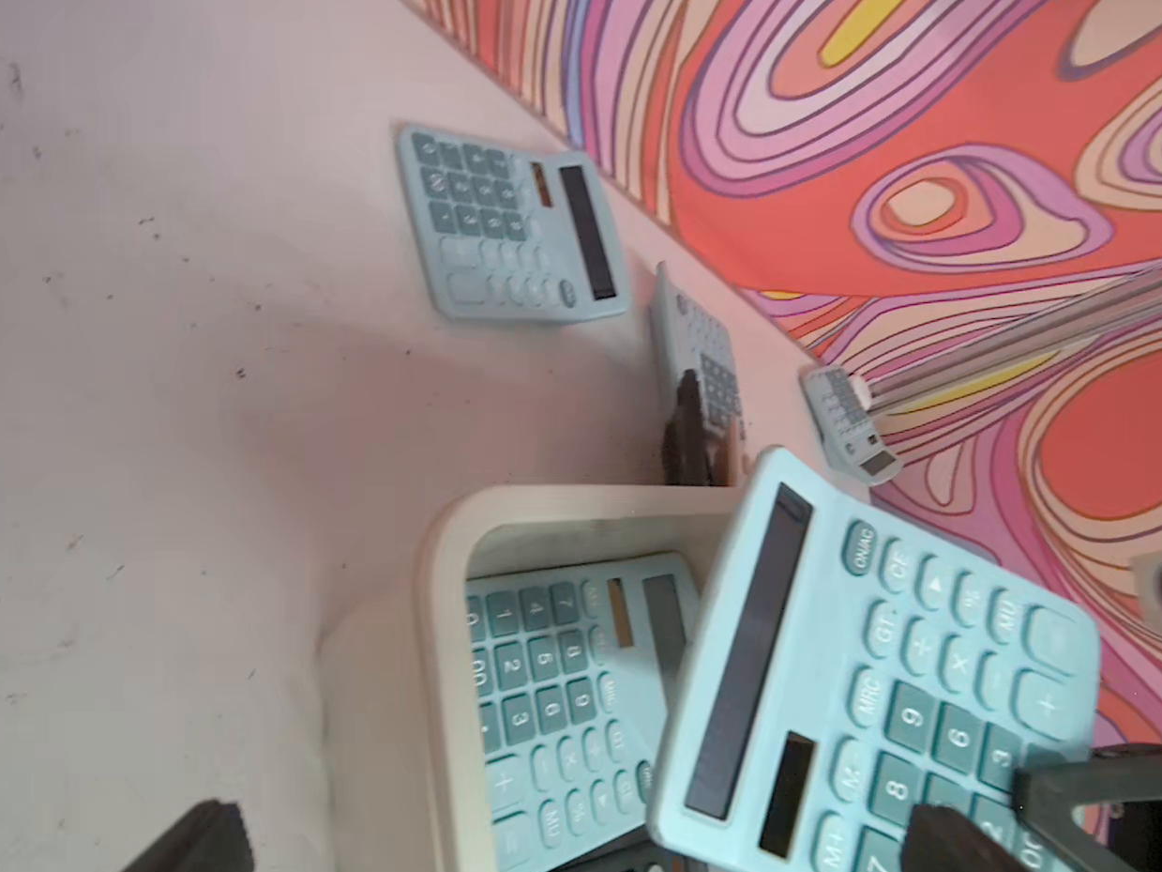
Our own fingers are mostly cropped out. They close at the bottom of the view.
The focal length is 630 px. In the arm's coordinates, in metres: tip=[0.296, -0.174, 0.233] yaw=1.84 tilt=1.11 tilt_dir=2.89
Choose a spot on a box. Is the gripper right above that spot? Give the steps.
Box: pixel (450, 760)
Spot straight below the gripper: (194, 812)
Error right in the picture ≈ 0.021 m
Error up in the picture ≈ 0.014 m
Picture right, in the arm's axes = (cos(yaw), sin(yaw)) = (cos(1.84), sin(1.84)) = (-0.266, 0.964)
Picture up, in the arm's axes = (-sin(yaw), cos(yaw)) = (-0.964, -0.266)
Move = error right · picture right + error up · picture up = 0.021 · (-0.266, 0.964) + 0.014 · (-0.964, -0.266) = (-0.019, 0.017) m
Goal = tip + move = (0.296, -0.174) + (-0.019, 0.017) = (0.277, -0.157) m
Length of the move = √((-0.019)² + 0.017²) = 0.025 m
Lined up (within 0.02 m)? 0.025 ≥ 0.02, so no
